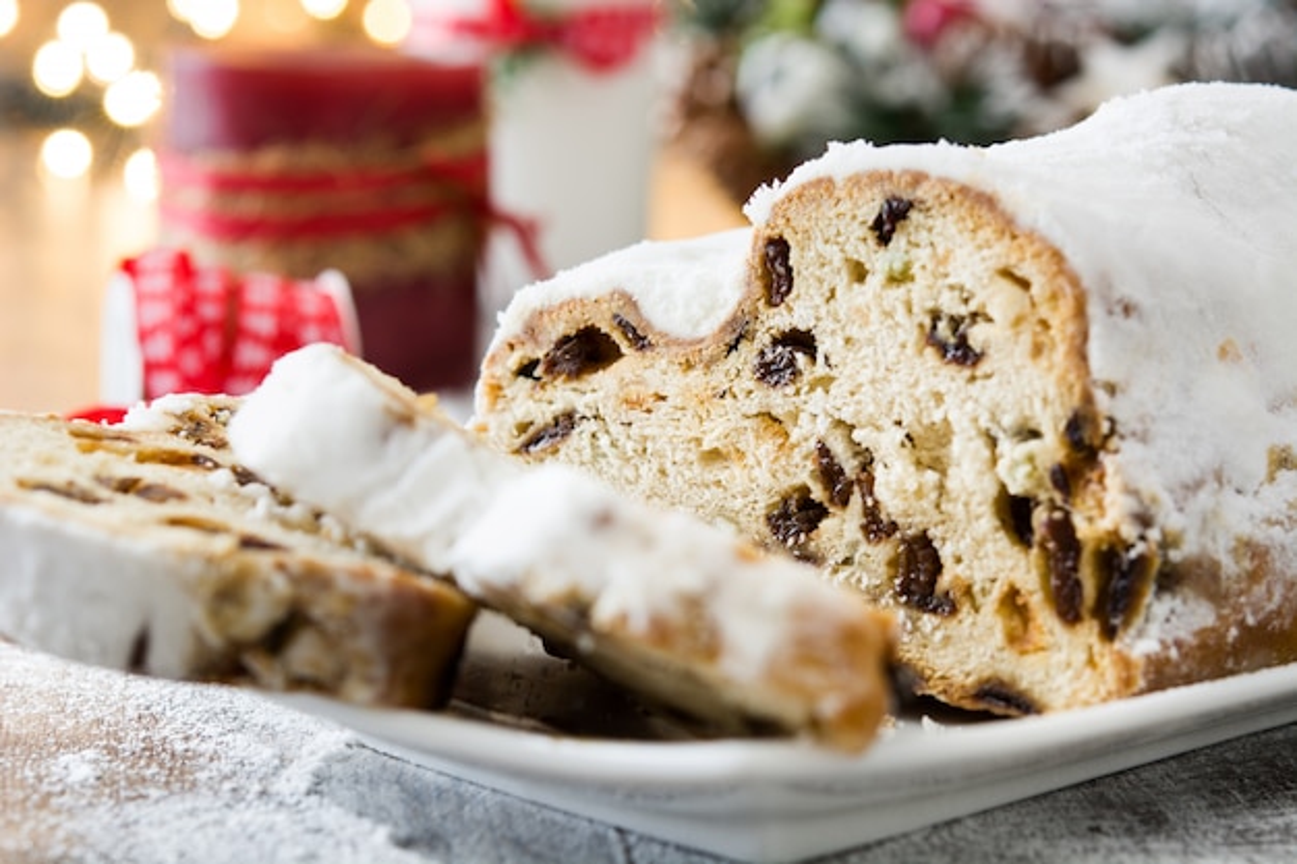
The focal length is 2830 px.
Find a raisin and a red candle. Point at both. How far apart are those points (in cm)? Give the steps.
Raisin: pixel (1061, 564), depth ~ 42.8 cm
Red candle: pixel (338, 187), depth ~ 74.8 cm
Gap across the image ~ 16.7 cm
Depth gap = 74.8 - 42.8 = 32.0 cm
Distance = sqrt(gap across the image**2 + depth gap**2) = sqrt(16.7**2 + 32.0**2) = 36.1 cm
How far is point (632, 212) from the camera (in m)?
0.872
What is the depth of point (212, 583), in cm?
38.4
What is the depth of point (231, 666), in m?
0.387
